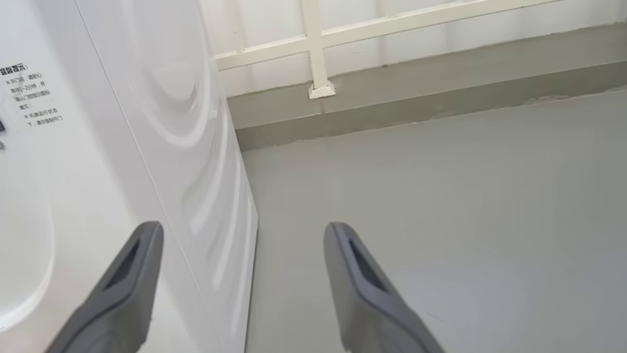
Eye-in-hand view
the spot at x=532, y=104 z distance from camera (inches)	46
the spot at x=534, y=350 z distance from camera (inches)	23
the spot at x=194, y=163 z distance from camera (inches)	20
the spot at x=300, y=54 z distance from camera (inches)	51
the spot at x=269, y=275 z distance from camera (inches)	30
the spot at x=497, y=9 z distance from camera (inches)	47
